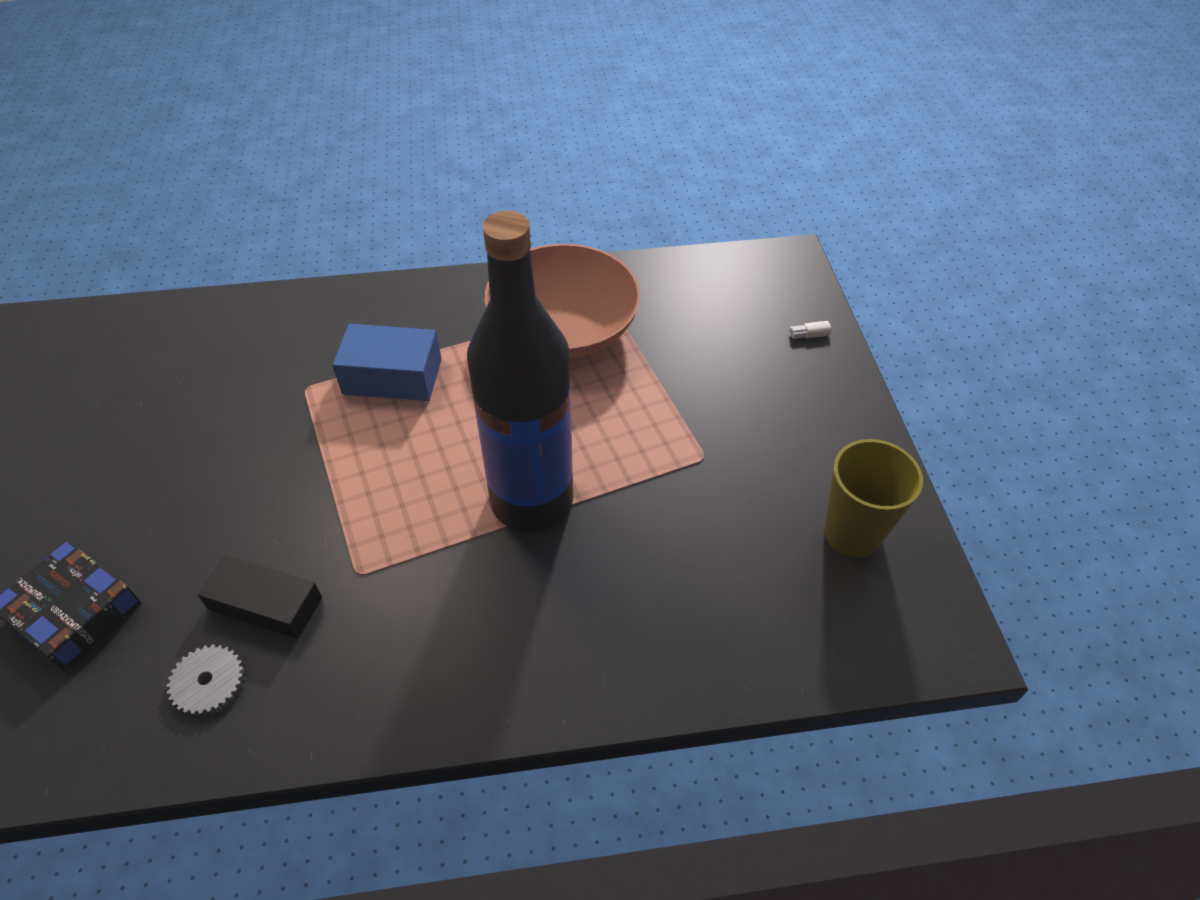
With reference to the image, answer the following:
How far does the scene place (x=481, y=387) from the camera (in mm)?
640

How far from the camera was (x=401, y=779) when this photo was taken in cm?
64.8

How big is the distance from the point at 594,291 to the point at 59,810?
0.660 metres

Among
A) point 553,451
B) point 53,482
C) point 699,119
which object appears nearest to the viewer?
point 553,451

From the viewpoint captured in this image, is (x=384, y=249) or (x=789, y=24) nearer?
(x=384, y=249)

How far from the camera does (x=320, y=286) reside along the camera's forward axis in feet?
3.195

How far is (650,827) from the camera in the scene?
120.0cm

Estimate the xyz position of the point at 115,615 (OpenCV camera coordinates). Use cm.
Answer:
(-39.2, 13.4, 70.9)

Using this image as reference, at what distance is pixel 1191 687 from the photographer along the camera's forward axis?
133.1cm

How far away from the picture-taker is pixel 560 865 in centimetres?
33.4

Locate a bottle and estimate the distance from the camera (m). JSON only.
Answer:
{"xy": [521, 387], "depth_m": 0.626}

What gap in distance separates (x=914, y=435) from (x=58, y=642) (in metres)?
1.401

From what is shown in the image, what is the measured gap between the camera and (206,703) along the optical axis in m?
0.666

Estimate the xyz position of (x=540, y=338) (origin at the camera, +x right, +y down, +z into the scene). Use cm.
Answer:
(-4.2, -7.9, 61.7)

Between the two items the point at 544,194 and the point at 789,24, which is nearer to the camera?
the point at 544,194

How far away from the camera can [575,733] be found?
0.663m

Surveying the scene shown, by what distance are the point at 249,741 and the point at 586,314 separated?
0.524m

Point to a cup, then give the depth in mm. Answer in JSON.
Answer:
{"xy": [871, 483], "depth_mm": 758}

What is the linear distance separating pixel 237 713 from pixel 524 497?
0.276 m
